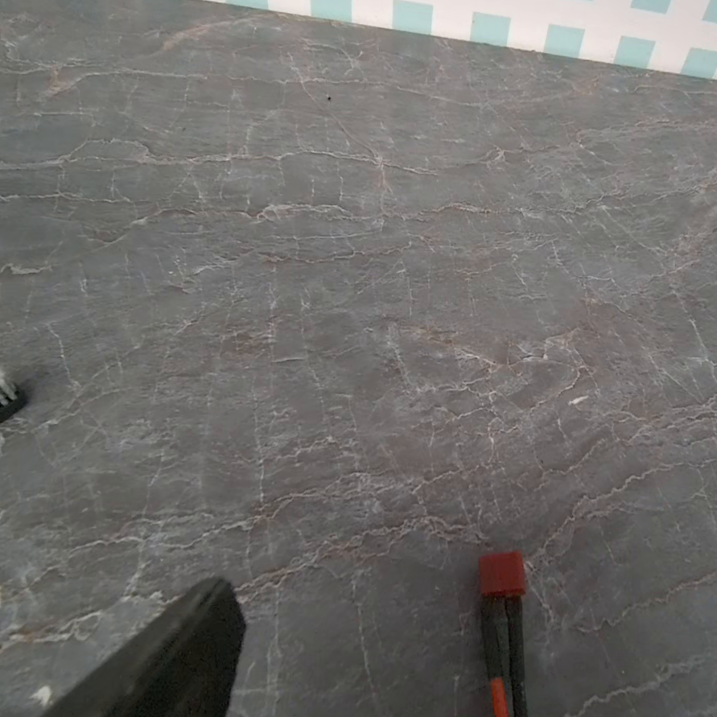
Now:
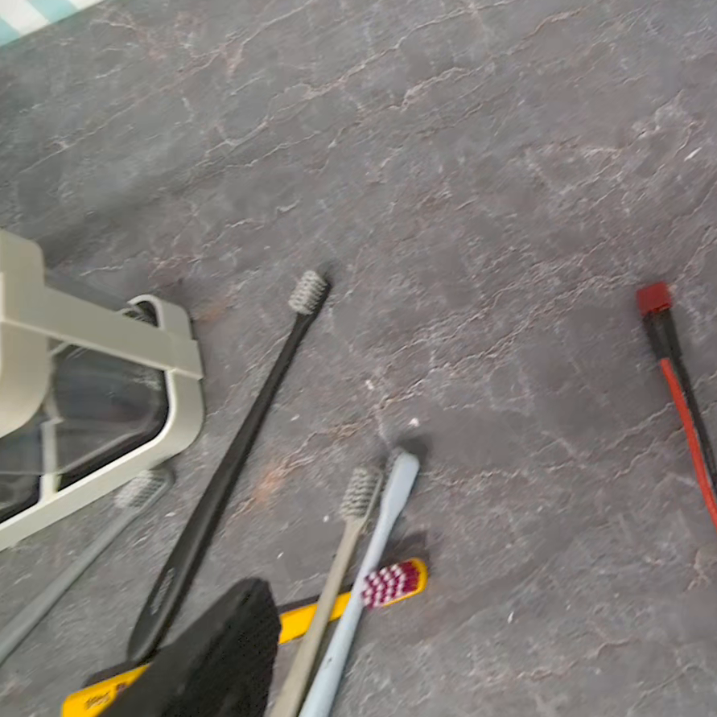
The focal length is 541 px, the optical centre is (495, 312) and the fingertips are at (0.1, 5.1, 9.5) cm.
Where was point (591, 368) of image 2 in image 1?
[387, 663]
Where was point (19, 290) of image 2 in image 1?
out of view
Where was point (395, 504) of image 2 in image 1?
out of view
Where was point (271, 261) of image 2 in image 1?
out of view
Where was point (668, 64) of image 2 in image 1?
[567, 297]
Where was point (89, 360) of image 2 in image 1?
out of view
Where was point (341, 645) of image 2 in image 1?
out of view
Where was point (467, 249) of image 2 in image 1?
[266, 419]
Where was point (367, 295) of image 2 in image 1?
[78, 437]
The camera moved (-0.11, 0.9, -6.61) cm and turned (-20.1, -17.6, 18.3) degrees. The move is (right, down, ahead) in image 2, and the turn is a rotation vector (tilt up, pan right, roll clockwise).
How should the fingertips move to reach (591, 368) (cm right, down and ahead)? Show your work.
Match in image 1: (387, 663)
Lens distortion: small, but non-square pixels can throw off triangulation
Estimated depth ≈ 24.0 cm
Right of the camera ≈ 4.2 cm
Down from the camera ≈ 2.3 cm
From the fingertips = (right, down, depth) - fingertips = (4.2, 2.3, 24.0) - (0.1, 5.1, 9.5) = (4.1, -2.8, 14.5) cm
Would the fingertips close on that exact spot? no
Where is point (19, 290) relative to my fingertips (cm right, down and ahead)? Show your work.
Match in image 1: out of view, so can't triangulate
Estimated depth ≈ 21.3 cm
Right of the camera = (x - centre x) * depth / focal length = (19 - 495) * 21.3 / 541 = -18.7 cm
Down from the camera = (y - centre y) * depth / focal length = (290 - 312) * 21.3 / 541 = -0.9 cm
From the fingertips = (right, down, depth) - fingertips = (-18.7, -0.9, 21.3) - (0.1, 5.1, 9.5) = (-18.8, -6.0, 11.8) cm
Would the fingertips close on that exact spot? no
